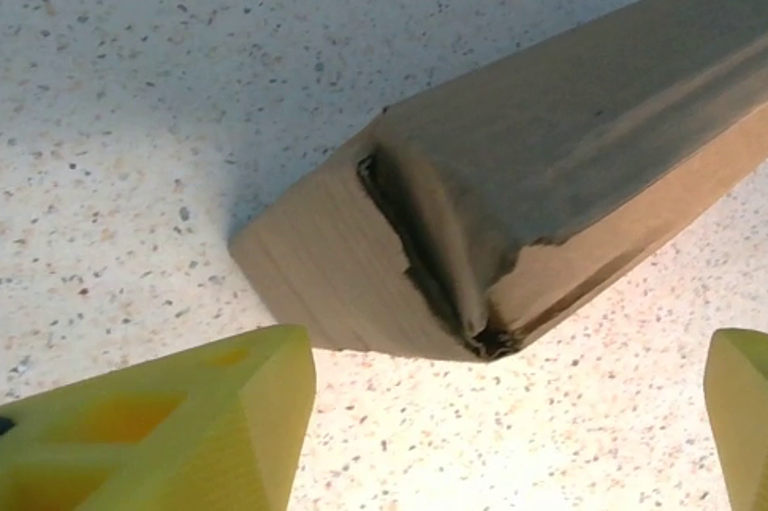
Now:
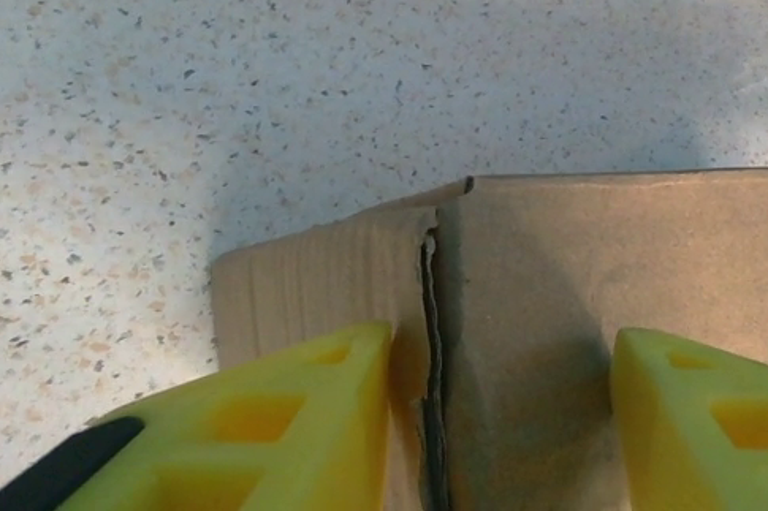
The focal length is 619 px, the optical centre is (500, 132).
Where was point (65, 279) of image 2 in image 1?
out of view
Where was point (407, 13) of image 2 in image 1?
out of view
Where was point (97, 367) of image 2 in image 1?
out of view
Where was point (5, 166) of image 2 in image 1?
out of view
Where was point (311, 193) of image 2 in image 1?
out of view
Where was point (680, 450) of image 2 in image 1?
on the gripper
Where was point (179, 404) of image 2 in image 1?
on the gripper
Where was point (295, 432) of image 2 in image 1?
on the gripper
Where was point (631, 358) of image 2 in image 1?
on the gripper
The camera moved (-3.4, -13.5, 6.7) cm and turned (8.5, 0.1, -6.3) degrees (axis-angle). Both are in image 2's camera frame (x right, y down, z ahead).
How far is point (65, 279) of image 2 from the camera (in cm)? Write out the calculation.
Same point in image 1: out of view, so can't triangulate
Depth by eye ≈ 19.1 cm
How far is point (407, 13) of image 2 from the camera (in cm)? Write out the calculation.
Same point in image 1: out of view, so can't triangulate
Depth by eye ≈ 29.4 cm
